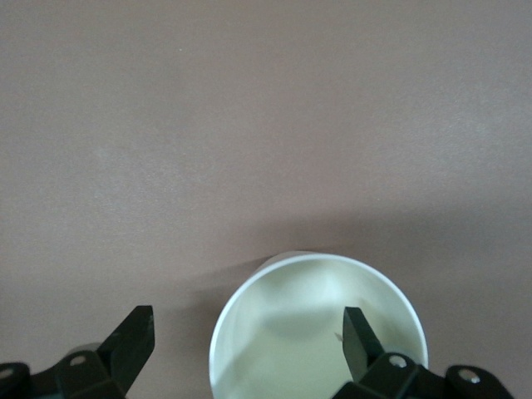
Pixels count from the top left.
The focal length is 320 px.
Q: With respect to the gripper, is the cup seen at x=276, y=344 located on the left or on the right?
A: Right, as far as I can tell.
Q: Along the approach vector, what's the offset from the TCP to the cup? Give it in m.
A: About 0.016 m, forward only.
